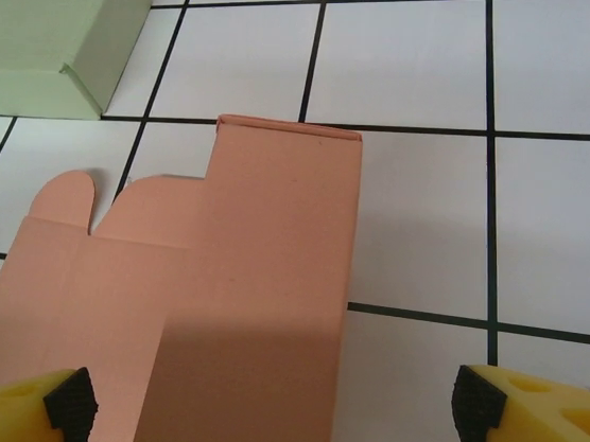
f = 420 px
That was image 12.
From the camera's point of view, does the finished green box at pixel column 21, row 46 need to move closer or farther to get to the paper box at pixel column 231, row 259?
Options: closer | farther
closer
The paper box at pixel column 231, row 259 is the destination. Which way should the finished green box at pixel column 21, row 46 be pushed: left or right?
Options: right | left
right
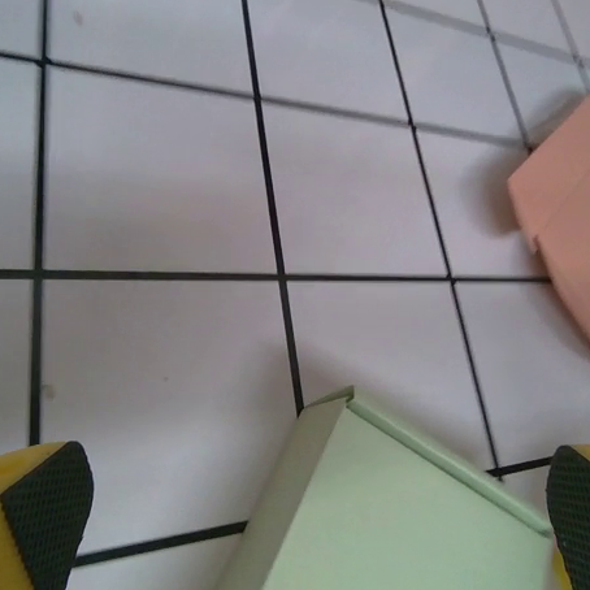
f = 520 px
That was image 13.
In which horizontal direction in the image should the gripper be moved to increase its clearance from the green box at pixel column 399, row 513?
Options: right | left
left
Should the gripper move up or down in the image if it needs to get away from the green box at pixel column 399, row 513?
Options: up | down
up
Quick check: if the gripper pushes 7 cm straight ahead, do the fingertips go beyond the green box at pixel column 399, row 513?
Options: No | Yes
Yes
